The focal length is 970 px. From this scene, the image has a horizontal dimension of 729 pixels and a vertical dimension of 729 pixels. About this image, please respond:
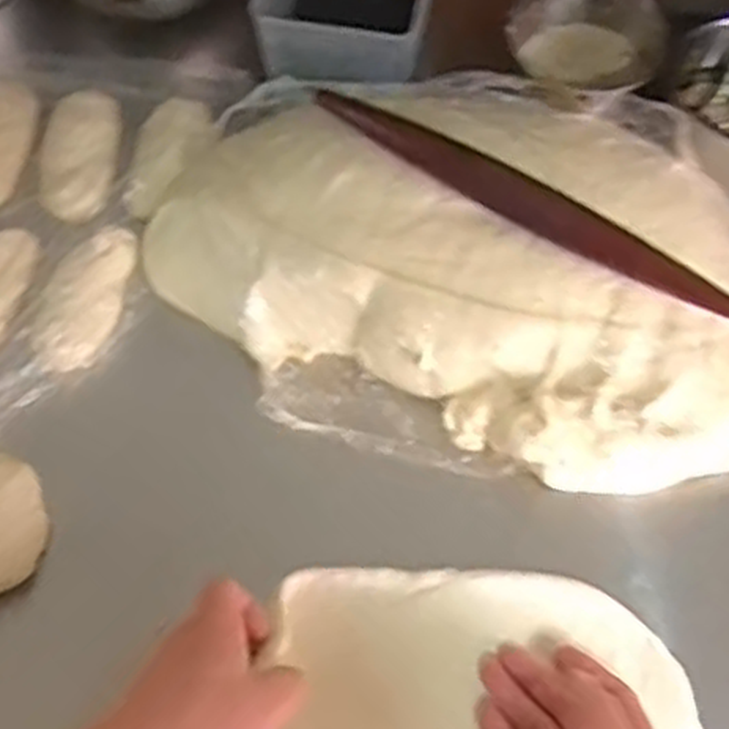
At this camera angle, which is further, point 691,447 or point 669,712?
point 691,447

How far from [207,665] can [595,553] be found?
1.317 ft

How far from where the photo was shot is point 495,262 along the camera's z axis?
67.6 centimetres

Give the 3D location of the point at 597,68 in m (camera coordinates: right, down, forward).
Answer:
(0.199, -0.253, 0.824)

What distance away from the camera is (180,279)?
0.73 metres

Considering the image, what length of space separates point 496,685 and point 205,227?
38.1 centimetres

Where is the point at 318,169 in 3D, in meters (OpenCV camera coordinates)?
(-0.034, -0.146, 0.731)

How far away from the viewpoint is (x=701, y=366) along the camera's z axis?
2.138 ft

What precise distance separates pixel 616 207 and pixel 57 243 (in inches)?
16.65

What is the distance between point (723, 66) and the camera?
0.79 metres

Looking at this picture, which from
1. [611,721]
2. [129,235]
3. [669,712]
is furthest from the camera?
[129,235]

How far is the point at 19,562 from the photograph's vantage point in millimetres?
644

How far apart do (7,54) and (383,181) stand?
47.0 centimetres

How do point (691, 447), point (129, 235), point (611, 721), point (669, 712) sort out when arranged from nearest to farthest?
1. point (611, 721)
2. point (669, 712)
3. point (691, 447)
4. point (129, 235)

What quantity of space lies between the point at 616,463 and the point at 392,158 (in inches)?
10.77

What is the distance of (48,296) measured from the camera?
0.73 m

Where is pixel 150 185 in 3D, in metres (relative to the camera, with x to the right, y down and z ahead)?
(-0.169, -0.142, 0.777)

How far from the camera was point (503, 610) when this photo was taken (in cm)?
62.8

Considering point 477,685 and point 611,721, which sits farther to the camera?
point 477,685

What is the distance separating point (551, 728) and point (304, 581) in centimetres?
17.8

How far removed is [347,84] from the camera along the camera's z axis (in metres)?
0.79

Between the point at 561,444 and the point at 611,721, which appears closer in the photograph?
the point at 611,721

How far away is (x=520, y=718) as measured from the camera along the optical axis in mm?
583
